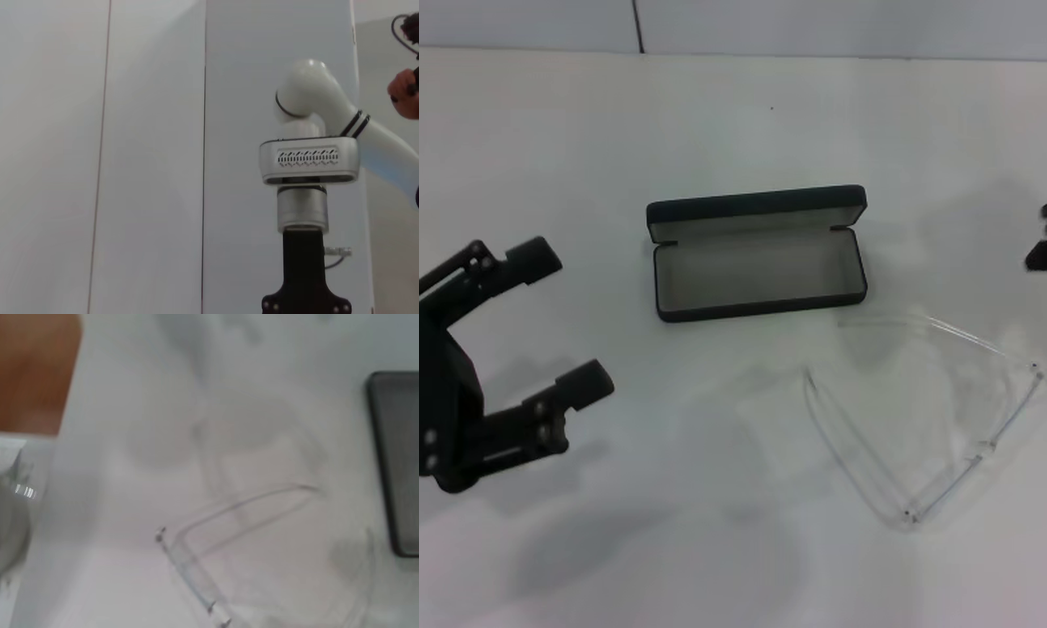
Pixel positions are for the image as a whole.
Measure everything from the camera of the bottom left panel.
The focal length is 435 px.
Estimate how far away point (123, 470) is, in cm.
37.8
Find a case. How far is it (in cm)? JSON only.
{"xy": [395, 462], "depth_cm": 38.2}
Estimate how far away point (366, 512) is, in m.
0.38
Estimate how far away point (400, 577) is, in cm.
36.2
